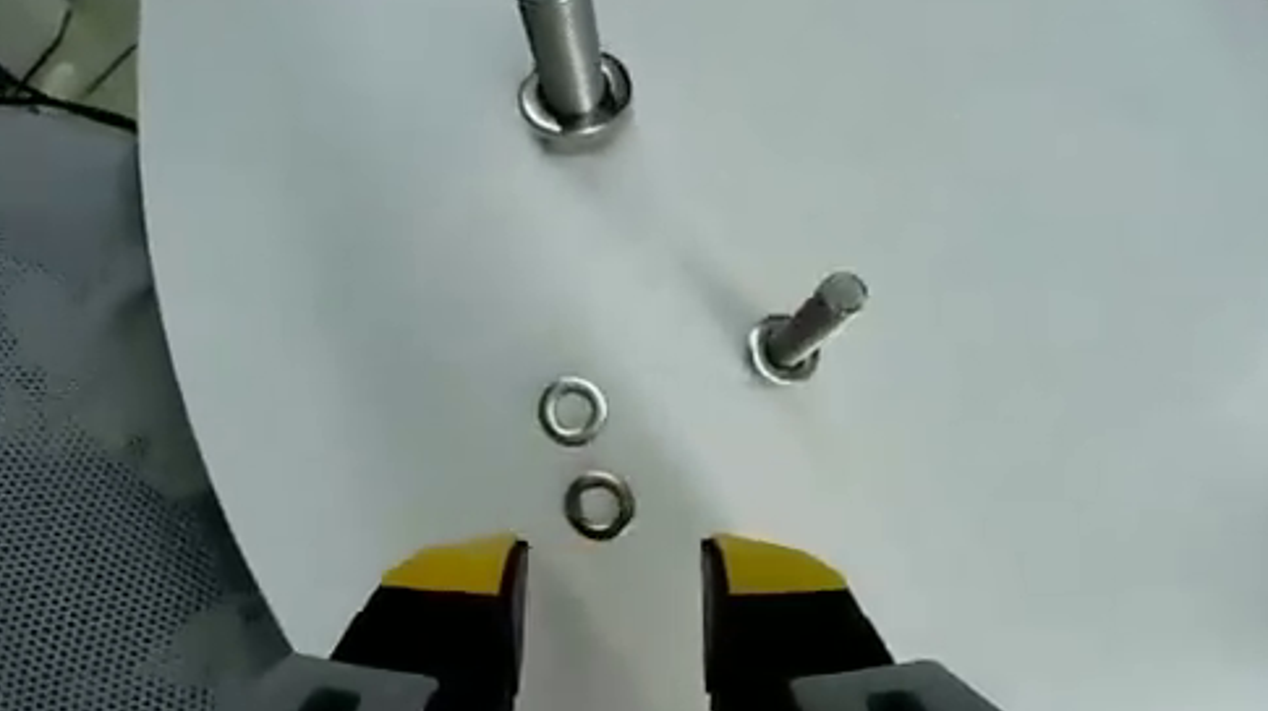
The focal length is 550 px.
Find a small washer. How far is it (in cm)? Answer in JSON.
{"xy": [568, 388], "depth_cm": 15.8}
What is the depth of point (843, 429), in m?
0.147
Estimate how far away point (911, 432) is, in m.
0.144
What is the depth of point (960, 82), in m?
0.178
